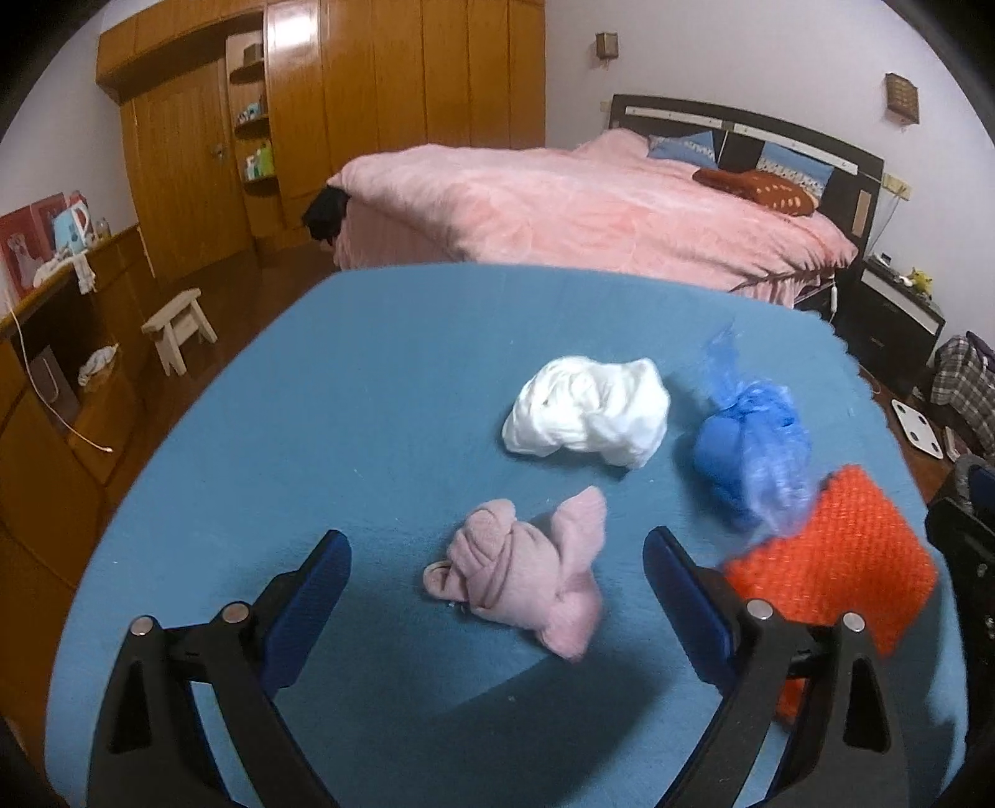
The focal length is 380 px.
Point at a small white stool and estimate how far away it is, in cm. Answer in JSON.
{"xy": [181, 324], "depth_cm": 114.3}
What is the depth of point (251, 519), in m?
0.160
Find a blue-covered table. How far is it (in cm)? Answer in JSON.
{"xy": [372, 386], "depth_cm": 23.3}
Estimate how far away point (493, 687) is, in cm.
11.0
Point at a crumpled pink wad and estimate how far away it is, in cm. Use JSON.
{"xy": [529, 571], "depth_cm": 10.9}
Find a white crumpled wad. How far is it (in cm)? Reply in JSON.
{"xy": [588, 413], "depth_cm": 16.3}
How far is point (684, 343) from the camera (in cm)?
26.5
